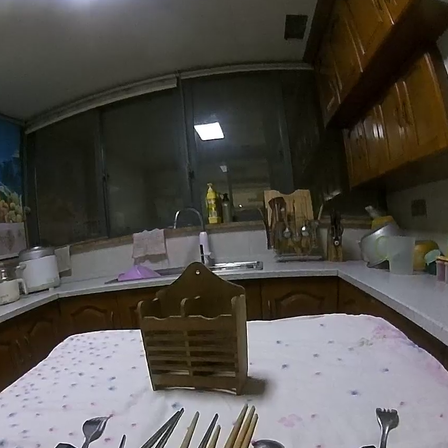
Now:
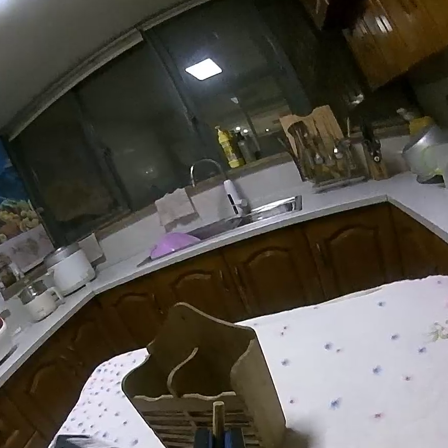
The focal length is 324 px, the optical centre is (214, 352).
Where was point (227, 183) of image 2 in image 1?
[203, 235]
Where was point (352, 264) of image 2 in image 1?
hidden
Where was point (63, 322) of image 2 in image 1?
[25, 310]
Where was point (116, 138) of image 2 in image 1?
[118, 168]
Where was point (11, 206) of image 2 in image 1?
[5, 194]
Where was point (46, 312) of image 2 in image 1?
[9, 299]
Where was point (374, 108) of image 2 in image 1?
[347, 205]
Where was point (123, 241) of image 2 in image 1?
[93, 262]
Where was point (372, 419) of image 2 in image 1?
[313, 375]
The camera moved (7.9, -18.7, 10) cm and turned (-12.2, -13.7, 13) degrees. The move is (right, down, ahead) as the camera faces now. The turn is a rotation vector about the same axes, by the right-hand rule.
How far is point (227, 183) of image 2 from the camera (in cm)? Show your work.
In image 1: (203, 235)
Lens distortion: too large to triangulate
Depth by eye ≈ 149.3 cm
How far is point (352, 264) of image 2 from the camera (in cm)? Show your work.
In image 1: hidden, so can't triangulate
Depth by eye ≈ 118.0 cm
